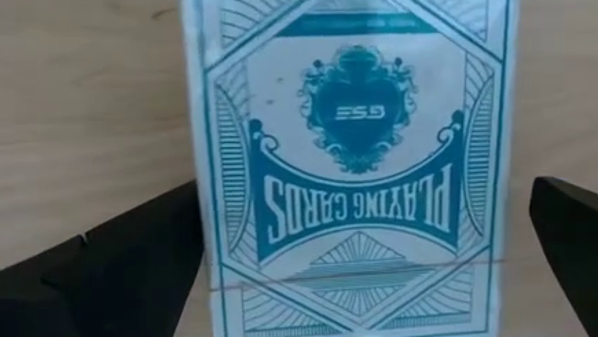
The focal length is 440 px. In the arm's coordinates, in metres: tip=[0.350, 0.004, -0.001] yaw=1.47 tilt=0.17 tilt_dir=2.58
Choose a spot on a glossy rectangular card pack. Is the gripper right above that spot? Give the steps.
Glossy rectangular card pack: pixel (353, 131)
Going straight down, the gripper lands at: (367, 195)
Offset right in the picture: about -0.006 m
Offset up in the picture: about 0.021 m
Picture right, in the arm's axes = (cos(yaw), sin(yaw)) = (cos(1.47), sin(1.47)) = (0.101, 0.995)
Picture up, in the arm's axes = (-sin(yaw), cos(yaw)) = (-0.995, 0.101)
Move = offset right * picture right + offset up * picture up = -0.006 * (0.101, 0.995) + 0.021 * (-0.995, 0.101) = (-0.022, -0.004) m
Goal = tip + move = (0.350, 0.004) + (-0.022, -0.004) = (0.328, 0.000) m
Distance to move = sqrt((-0.022)^2 + (-0.004)^2) = 0.022 m
Lined up (within 0.02 m)? 0.022 >= 0.02, so no
